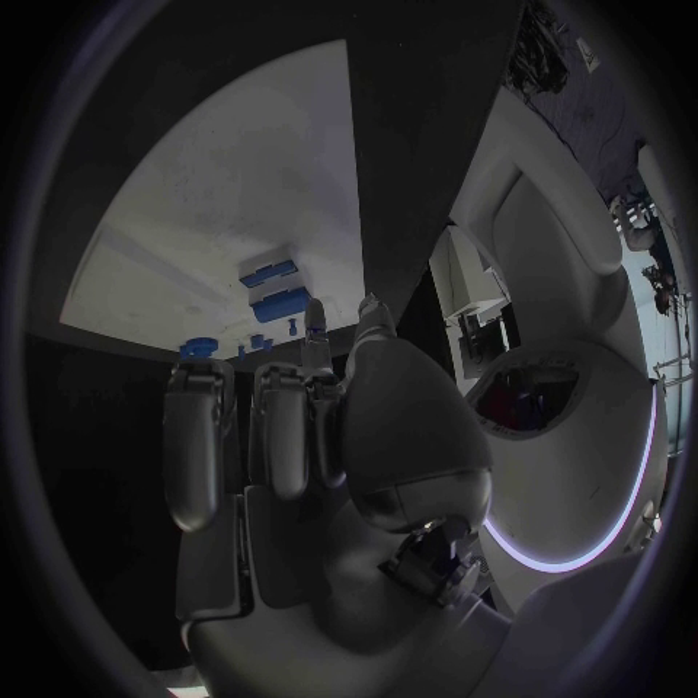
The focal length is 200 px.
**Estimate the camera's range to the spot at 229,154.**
7.6 cm, roughly.

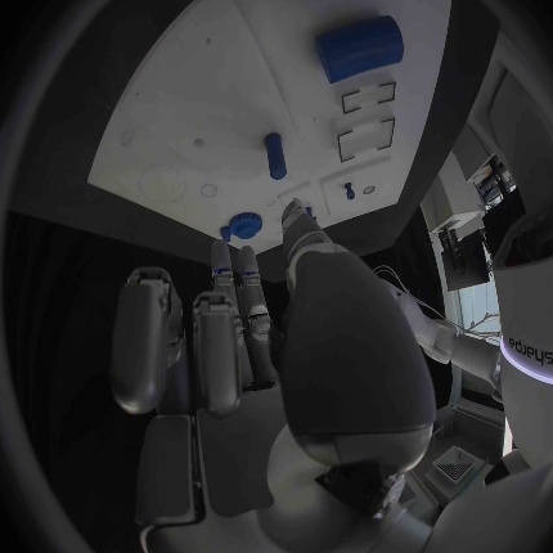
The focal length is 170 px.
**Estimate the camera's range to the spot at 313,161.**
20.7 cm, roughly.

